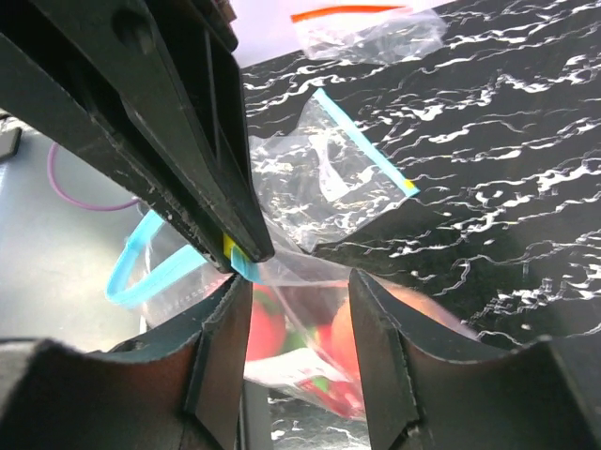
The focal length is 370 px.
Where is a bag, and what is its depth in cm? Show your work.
Pixel: (370, 32)
Opposite edges: (296, 32), (444, 32)
Size in pixels = 444 - 296 = 148 px
Physical size: about 26.0 cm
Depth = focal length * physical size / size in pixels = 370 * 26.0 / 148 = 65.0 cm
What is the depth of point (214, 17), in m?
0.121
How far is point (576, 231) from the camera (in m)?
0.418
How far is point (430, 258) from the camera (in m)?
0.444
